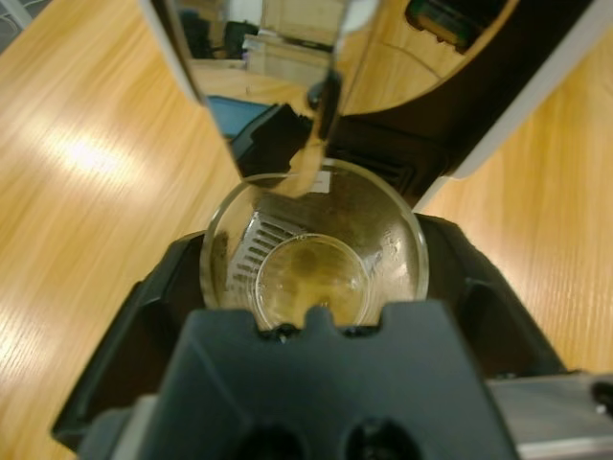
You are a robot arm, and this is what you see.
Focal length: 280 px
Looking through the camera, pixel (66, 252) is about 0.20 m away.
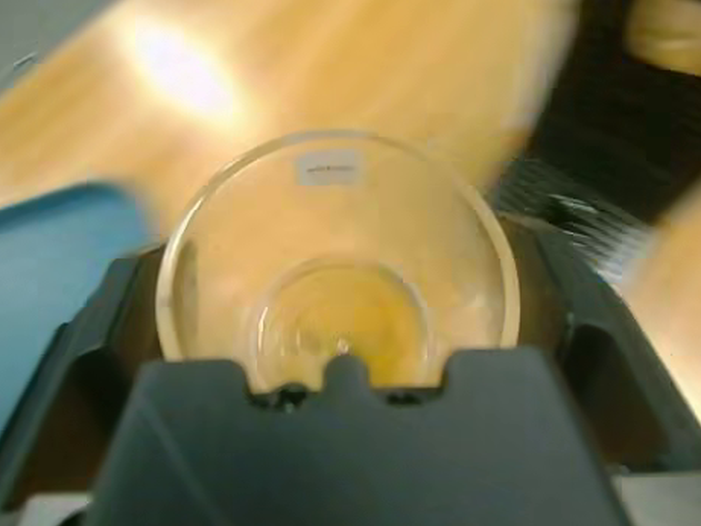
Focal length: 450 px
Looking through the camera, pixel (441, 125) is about 0.30 m away.
